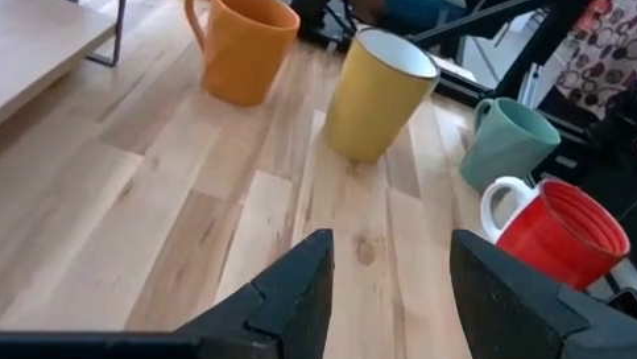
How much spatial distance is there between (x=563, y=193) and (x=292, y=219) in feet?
0.82

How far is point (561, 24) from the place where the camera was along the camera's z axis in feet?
2.06

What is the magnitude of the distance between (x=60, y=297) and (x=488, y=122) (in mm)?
444

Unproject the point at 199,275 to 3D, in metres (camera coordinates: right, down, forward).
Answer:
(-0.079, 0.065, 0.298)

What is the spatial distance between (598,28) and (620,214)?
130.4 cm

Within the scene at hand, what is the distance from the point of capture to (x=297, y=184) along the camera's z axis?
0.41m

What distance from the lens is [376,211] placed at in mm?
418

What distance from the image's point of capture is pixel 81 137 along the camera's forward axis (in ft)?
1.16

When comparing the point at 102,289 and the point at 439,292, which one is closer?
the point at 102,289

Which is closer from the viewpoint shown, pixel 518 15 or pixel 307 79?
pixel 307 79

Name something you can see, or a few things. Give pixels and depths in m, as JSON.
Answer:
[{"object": "cream mug", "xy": [377, 95], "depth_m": 0.413}, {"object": "orange mug", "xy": [245, 42], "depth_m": 0.414}]

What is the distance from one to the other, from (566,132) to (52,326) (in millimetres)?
827

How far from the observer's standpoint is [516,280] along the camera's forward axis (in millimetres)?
74

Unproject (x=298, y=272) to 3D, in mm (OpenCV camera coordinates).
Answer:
(-3, 17, 80)

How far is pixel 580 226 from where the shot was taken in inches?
14.60

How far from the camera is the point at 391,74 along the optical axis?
39.5 centimetres

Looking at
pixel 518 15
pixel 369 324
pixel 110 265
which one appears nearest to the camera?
pixel 110 265

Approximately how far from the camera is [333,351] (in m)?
0.29
